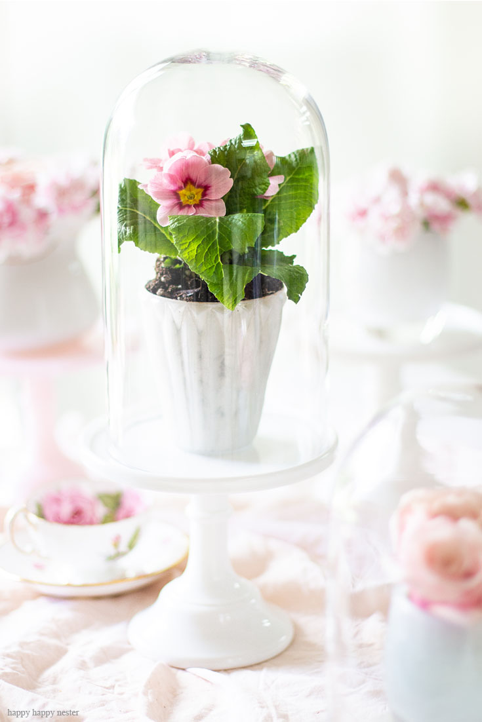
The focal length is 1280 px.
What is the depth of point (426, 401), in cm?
79.1
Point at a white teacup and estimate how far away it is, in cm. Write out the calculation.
Position in the image: (71, 531)
Edges: (5, 524), (142, 525)
Size in pixels = sqrt((142 - 5)**2 + (525 - 524)**2) = 137 px
Real size ~ 10.8 cm
Distance from the camera = focal length * real size / size in pixels = 1280 * 10.8 / 137 = 100.9 cm
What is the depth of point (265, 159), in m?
0.854
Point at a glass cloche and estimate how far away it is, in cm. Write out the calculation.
Position in the image: (215, 275)
Edges: (215, 55), (219, 488)
Size in pixels = sqrt((219 - 215)**2 + (488 - 55)**2) = 433 px
Real size ~ 29.8 cm
Distance from the camera = focal length * real size / size in pixels = 1280 * 29.8 / 433 = 88.1 cm
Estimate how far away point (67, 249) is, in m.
1.161
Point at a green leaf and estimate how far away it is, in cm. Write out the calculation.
Position in the image: (291, 196)
Edges: (273, 245), (309, 148)
Size in pixels = sqrt((309 - 273)**2 + (245 - 148)**2) = 103 px
Real size ~ 7.0 cm
Distance from the camera = focal length * real size / size in pixels = 1280 * 7.0 / 103 = 87.0 cm
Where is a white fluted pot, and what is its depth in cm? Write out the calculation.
Position in the image: (213, 366)
Edges: (210, 303), (214, 453)
Size in pixels = sqrt((214 - 210)**2 + (453 - 303)**2) = 150 px
Real size ~ 10.2 cm
Distance from the camera = focal length * real size / size in pixels = 1280 * 10.2 / 150 = 87.0 cm
